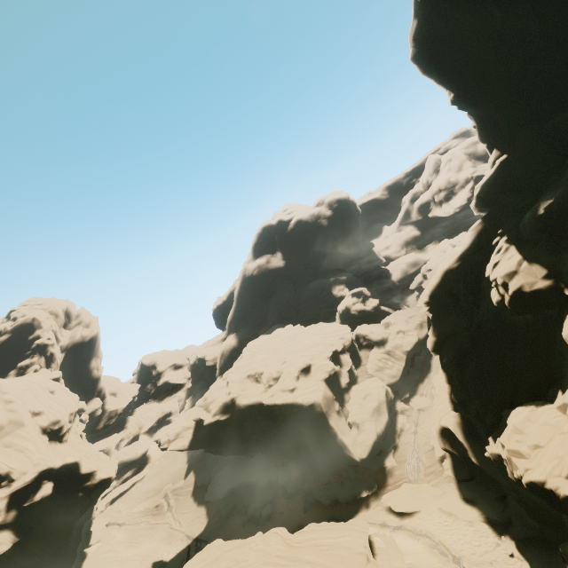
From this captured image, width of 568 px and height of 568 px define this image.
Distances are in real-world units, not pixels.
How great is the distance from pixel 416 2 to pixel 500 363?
2493 cm

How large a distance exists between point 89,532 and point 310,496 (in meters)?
41.6

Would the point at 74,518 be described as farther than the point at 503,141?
Yes

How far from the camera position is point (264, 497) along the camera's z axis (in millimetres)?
42281

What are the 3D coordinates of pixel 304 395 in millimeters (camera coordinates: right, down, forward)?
(2853, 15234, 38844)

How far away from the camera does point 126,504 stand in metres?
58.8

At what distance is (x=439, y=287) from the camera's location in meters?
23.3

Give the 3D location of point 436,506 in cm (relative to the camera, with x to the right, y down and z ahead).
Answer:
(1395, 2038, 2603)

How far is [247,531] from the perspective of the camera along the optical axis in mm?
41062

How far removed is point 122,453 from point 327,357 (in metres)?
60.7

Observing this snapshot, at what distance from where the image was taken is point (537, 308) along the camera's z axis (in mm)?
15977

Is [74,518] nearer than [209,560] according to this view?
No

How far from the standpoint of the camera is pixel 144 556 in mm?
46438

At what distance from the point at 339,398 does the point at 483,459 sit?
59.7 ft

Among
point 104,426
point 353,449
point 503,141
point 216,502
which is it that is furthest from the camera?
point 104,426

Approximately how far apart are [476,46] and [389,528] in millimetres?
38123

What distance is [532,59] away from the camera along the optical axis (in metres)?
15.2

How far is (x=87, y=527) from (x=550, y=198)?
239 feet

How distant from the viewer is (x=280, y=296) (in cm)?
7312

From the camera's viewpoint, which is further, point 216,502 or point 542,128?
point 216,502

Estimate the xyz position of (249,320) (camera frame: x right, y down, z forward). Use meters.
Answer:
(-9.33, 10.06, 77.56)

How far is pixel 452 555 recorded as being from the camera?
70.8ft

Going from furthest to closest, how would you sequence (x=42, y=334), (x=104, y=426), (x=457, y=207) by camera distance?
(x=104, y=426)
(x=457, y=207)
(x=42, y=334)
